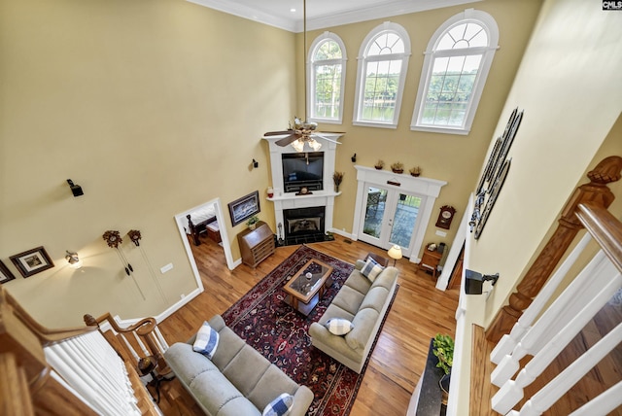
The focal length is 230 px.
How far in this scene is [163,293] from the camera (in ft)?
14.0

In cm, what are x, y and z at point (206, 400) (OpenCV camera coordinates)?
(-120, 221, 261)

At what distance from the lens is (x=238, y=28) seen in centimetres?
426

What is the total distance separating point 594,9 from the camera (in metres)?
1.28

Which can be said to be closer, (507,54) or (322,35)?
(507,54)

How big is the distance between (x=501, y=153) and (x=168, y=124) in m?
4.74

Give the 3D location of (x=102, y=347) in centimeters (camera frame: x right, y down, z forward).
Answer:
(-144, 96, 157)

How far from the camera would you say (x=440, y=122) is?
459 cm

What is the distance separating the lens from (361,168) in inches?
225

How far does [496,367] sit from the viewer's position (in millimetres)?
1366

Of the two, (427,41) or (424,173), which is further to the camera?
(424,173)

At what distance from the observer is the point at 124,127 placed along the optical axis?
3180mm

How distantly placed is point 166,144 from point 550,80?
4.64m

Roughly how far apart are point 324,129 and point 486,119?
338 centimetres

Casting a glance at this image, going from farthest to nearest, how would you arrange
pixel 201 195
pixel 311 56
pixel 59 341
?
1. pixel 311 56
2. pixel 201 195
3. pixel 59 341

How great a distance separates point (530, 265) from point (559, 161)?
607 millimetres

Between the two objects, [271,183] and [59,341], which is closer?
[59,341]

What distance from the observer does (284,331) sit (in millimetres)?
4203

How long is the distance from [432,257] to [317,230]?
3077 mm

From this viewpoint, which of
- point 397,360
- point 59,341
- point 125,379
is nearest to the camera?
point 59,341

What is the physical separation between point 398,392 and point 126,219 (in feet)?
15.9

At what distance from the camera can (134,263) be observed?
371 centimetres

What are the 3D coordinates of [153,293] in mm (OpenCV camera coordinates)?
(-2848, 1533, 4102)
